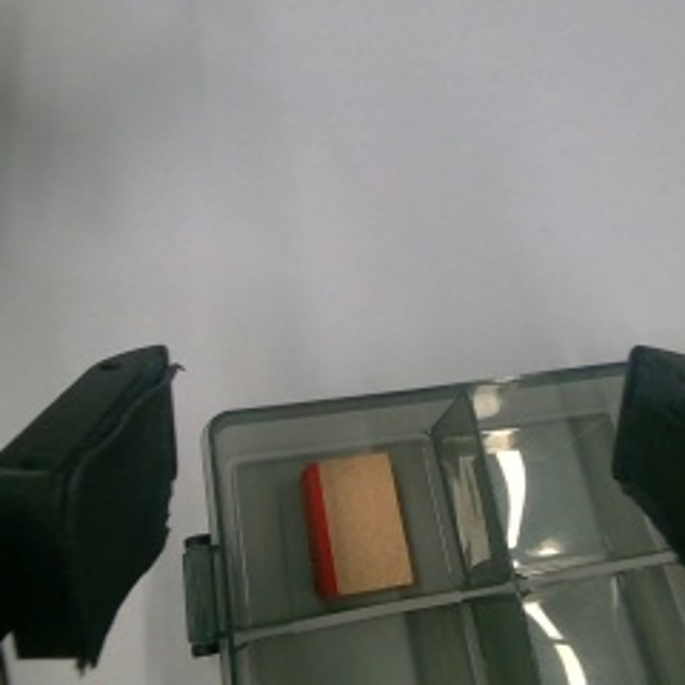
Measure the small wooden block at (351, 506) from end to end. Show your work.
Physical size ≈ 3.5 cm
Opposite edges: (343, 457), (365, 592)
Apparent size = √((365 - 343)² + (592 - 457)²) = 137 px
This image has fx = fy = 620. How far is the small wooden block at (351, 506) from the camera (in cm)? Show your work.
Depth = focal length · physical size / apparent size = 620 · 3.5 / 137 = 15.8 cm
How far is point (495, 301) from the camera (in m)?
0.216
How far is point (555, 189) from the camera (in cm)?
24.0
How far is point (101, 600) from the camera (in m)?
0.070
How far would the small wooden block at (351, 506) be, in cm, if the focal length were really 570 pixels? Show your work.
Depth = focal length · physical size / apparent size = 570 · 3.5 / 137 = 14.6 cm
